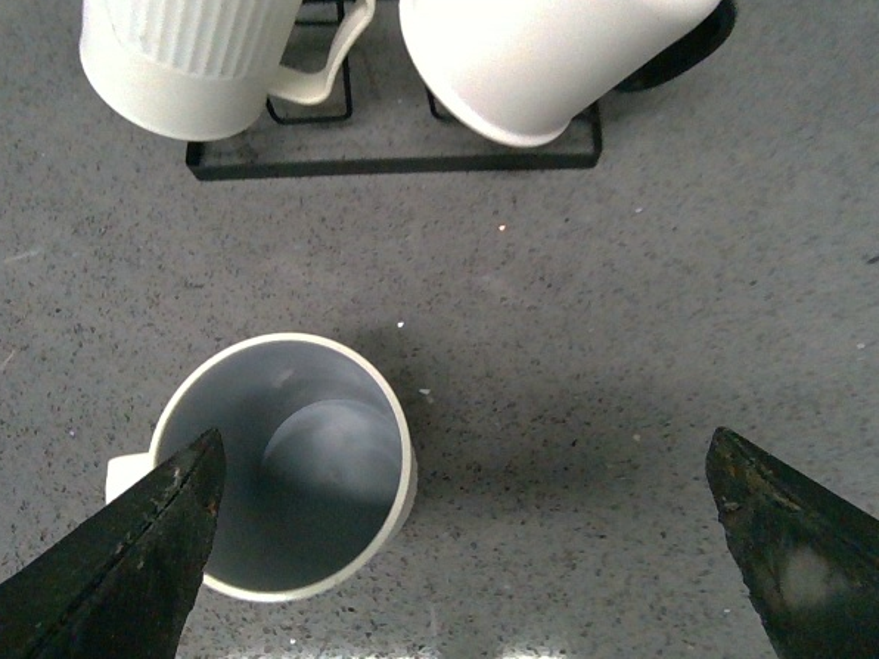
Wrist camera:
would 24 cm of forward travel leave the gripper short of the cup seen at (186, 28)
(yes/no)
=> No.
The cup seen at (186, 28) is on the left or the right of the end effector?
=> Left.
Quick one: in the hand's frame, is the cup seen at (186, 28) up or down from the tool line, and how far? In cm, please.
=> Up: 5.3 cm.
